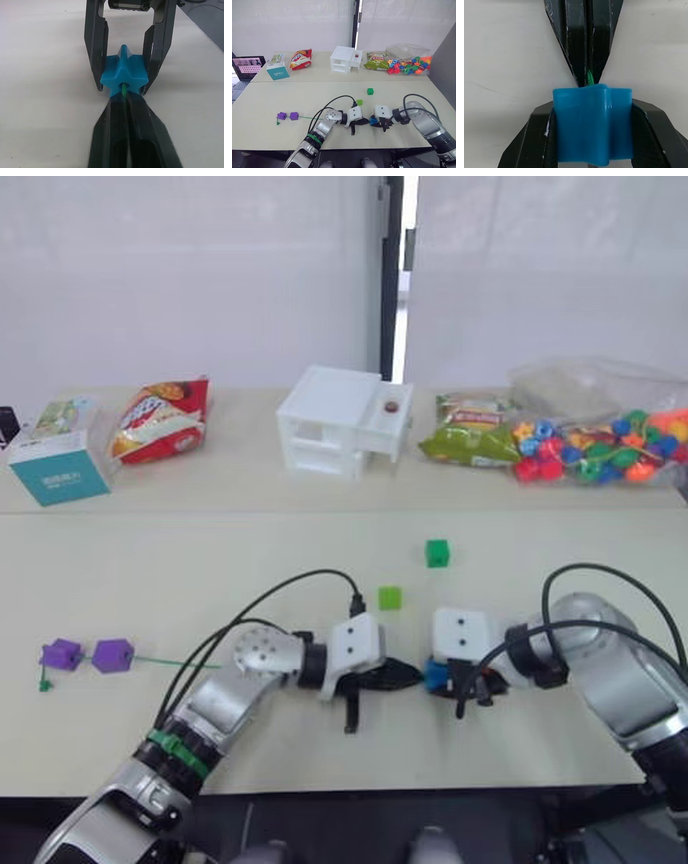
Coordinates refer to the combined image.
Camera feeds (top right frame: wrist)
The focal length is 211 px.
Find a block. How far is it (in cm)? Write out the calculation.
Position in the image: (592, 125)
Opposite edges: (592, 85), (593, 165)
Size in the image = sqrt((593 - 592)^2 + (165 - 85)^2) = 80 px
True size ≈ 2.9 cm
Depth = focal length * true size / size in the image = 211 * 2.9 / 80 = 7.6 cm
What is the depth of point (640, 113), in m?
0.075
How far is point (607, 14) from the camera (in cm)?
8.0
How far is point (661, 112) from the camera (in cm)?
7.4
